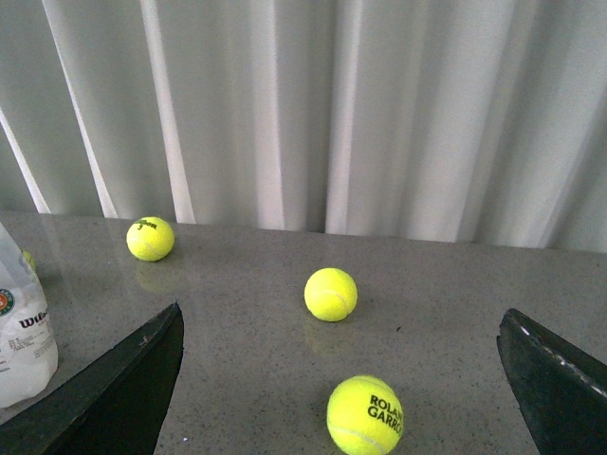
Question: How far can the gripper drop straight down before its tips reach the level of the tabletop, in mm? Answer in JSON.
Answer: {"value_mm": 269}

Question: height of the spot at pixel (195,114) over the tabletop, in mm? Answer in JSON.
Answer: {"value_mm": 201}

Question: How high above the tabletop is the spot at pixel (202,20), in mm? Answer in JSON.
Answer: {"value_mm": 333}

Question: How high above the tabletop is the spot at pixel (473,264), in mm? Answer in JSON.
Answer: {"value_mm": 0}

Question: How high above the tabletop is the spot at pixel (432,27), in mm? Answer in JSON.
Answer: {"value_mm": 332}

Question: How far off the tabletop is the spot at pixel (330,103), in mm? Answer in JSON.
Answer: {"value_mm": 223}

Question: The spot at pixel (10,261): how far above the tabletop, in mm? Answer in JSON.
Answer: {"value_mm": 151}

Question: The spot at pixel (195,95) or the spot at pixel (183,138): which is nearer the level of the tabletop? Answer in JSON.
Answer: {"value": "spot at pixel (183,138)"}

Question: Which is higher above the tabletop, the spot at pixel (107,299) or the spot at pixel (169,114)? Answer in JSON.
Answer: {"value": "spot at pixel (169,114)"}

